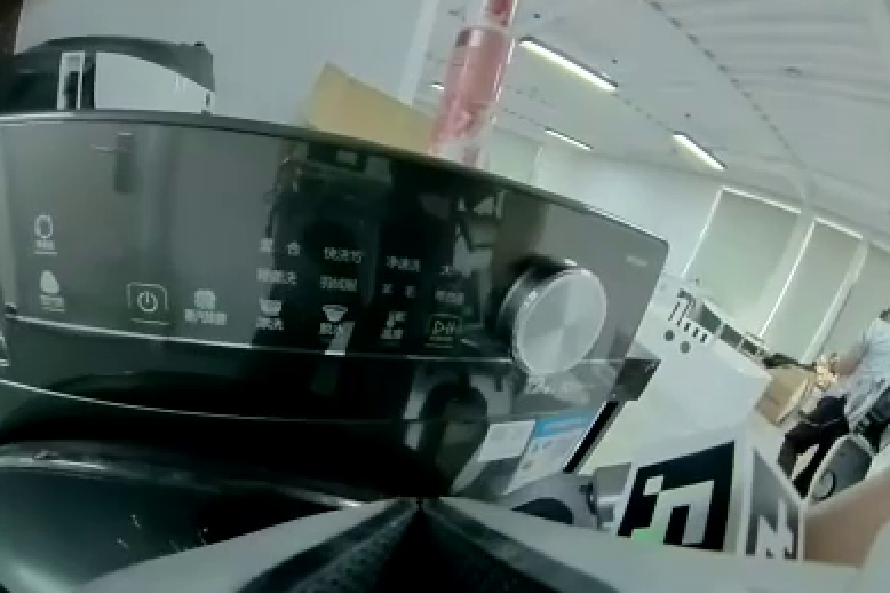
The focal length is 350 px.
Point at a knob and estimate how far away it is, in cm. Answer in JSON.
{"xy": [557, 303], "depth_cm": 16.8}
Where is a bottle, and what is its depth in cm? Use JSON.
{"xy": [486, 40], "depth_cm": 21.9}
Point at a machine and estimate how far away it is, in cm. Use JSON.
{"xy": [149, 333], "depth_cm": 13.3}
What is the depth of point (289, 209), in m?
0.129
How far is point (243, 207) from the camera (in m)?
0.124
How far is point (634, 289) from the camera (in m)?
0.209
